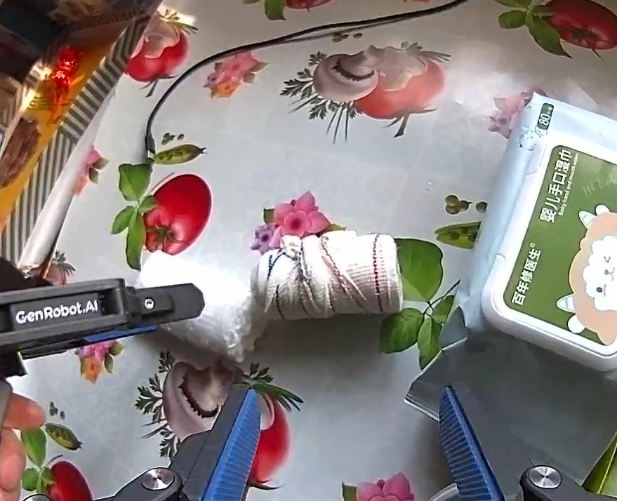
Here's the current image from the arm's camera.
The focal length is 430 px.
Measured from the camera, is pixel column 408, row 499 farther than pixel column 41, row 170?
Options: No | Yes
No
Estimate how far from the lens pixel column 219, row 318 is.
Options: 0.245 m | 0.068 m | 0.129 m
0.245 m
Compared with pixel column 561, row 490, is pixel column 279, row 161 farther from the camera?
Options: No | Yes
Yes
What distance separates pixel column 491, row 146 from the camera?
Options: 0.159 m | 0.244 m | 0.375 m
0.244 m
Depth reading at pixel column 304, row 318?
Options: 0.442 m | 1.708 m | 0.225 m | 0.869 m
0.225 m
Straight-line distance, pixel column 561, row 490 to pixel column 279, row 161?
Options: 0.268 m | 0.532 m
0.268 m
